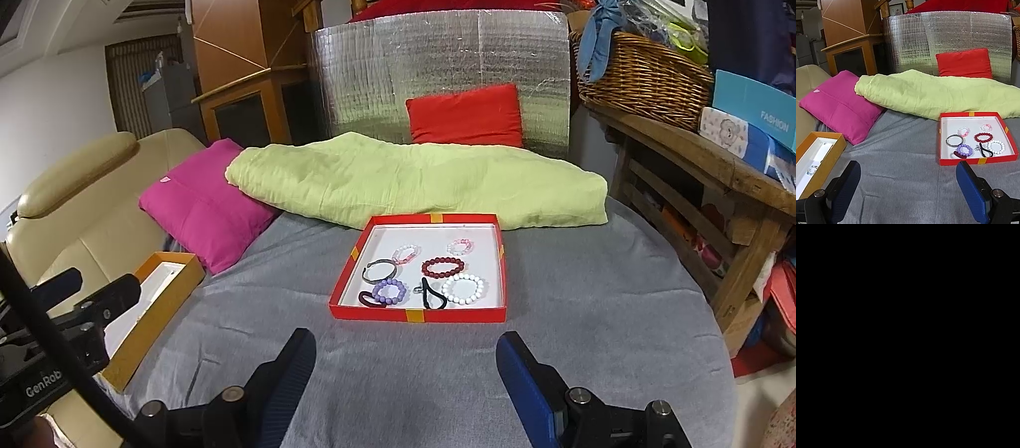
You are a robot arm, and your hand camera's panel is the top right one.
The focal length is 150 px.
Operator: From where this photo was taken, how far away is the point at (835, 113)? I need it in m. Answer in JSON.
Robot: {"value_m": 0.607}
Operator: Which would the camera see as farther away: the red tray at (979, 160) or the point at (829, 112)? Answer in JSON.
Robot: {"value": "point at (829, 112)"}
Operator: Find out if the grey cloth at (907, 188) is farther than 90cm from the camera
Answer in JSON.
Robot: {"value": false}
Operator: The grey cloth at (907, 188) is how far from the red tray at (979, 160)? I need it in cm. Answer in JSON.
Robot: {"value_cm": 22.6}
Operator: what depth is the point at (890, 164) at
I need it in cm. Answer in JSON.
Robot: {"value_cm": 46.8}
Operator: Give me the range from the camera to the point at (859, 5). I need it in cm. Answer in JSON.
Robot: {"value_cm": 82.9}
